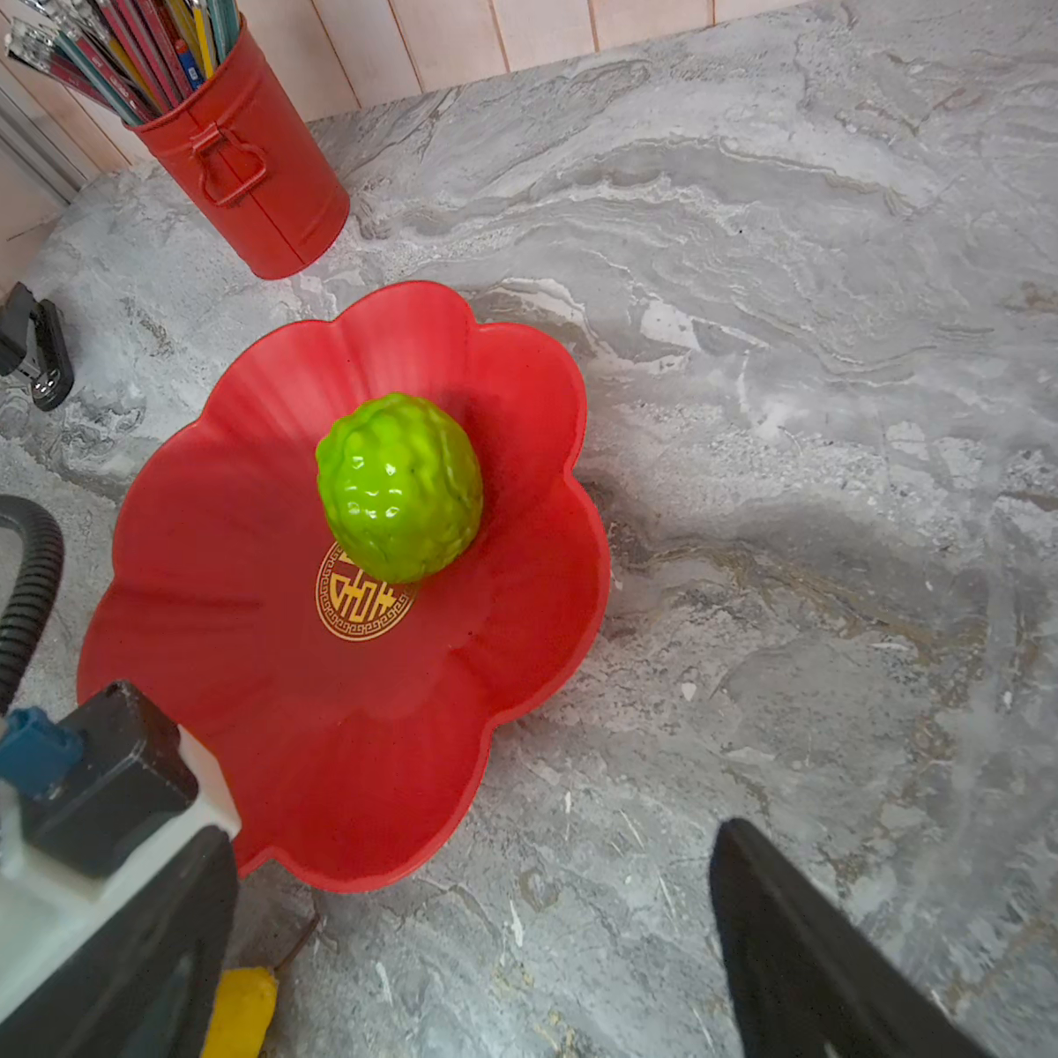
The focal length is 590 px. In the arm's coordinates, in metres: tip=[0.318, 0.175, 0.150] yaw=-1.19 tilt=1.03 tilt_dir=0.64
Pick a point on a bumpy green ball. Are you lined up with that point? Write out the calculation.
Bumpy green ball: pixel (397, 460)
Spot straight below the gripper: (617, 863)
Gap right in the image ~ -0.055 m
Gap up in the image ~ 0.126 m
Image right, in the arm's axes = (cos(yaw), sin(yaw)) = (cos(-1.19), sin(-1.19)) = (0.372, -0.928)
Image up, in the arm's axes = (-sin(yaw), cos(yaw)) = (0.928, 0.372)
Move = gap right * image right + gap up * image up = -0.055 * (0.372, -0.928) + 0.126 * (0.928, 0.372) = (0.096, 0.098) m
Target = tip + move = (0.318, 0.175) + (0.096, 0.098) = (0.414, 0.273) m
Length of the move = sqrt(0.096**2 + 0.098**2) = 0.137 m
Lined up (within 0.02 m)? 0.137 >= 0.02, so no
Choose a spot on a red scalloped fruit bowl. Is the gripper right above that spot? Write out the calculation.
Red scalloped fruit bowl: pixel (344, 685)
Spot straight below the gripper: (617, 863)
Gap right in the image ~ -0.116 m
Gap up in the image ~ 0.069 m
Image right, in the arm's axes = (cos(yaw), sin(yaw)) = (cos(-1.19), sin(-1.19)) = (0.372, -0.928)
Image up, in the arm's axes = (-sin(yaw), cos(yaw)) = (0.928, 0.372)
Move = gap right * image right + gap up * image up = -0.116 * (0.372, -0.928) + 0.069 * (0.928, 0.372) = (0.021, 0.133) m
Target = tip + move = (0.318, 0.175) + (0.021, 0.133) = (0.339, 0.308) m
Length of the move = sqrt(0.021**2 + 0.133**2) = 0.135 m
Lined up (within 0.02 m)? 0.135 >= 0.02, so no
